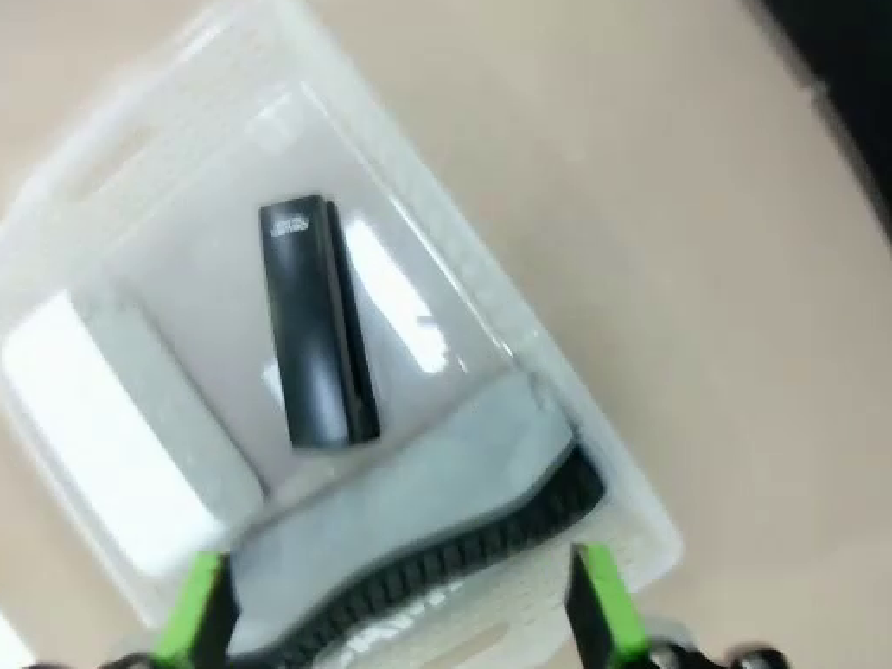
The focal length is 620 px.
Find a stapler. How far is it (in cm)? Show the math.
Location: (318, 325)
Edge pixels: (293, 199), (338, 447)
Size in the image = √((338 − 293)² + (447 − 199)²) = 252 px
Physical size ≈ 11.1 cm
Distance from the camera = focal length × physical size / size in the image = 620 × 11.1 / 252 = 27.3 cm
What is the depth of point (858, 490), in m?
0.27
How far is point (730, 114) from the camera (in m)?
0.27
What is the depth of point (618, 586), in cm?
12.4
